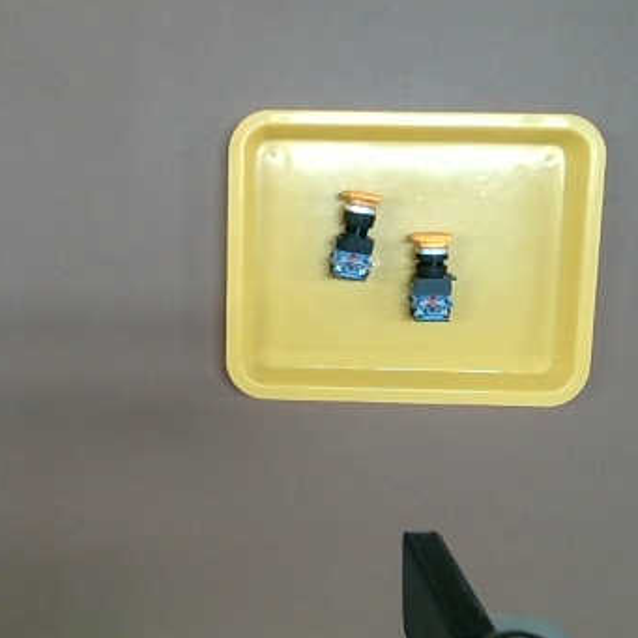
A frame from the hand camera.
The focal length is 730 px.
Q1. What's the range from the camera to the yellow tray? Report lengths in mm. Digits only.
A1. 669

Q2. Determine whether the yellow tray is narrower than 200 mm. Return a boolean.
A2. False

